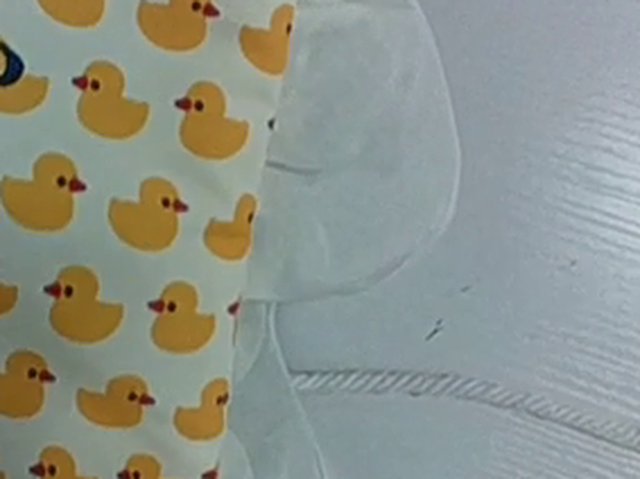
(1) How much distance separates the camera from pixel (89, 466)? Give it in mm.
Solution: around 161 mm
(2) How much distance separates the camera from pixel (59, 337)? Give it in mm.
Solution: around 153 mm
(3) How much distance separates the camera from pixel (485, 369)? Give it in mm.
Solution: around 265 mm
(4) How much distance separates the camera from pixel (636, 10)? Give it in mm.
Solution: around 263 mm
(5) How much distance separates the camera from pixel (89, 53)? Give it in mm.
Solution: around 149 mm
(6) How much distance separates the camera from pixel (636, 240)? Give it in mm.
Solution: around 260 mm
